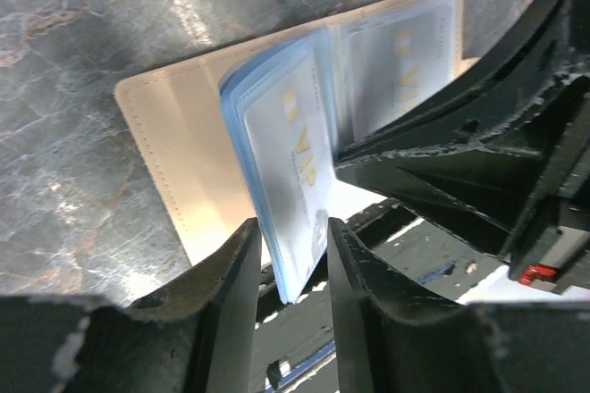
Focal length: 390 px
Question: Which direction, left or right, aligns the end effector with the tan card holder located at (168,97)?
Answer: left

Question: How far is the tan card holder located at (168,97) in front of your fingers, counting only the direction they point?
Answer: 1.2 inches

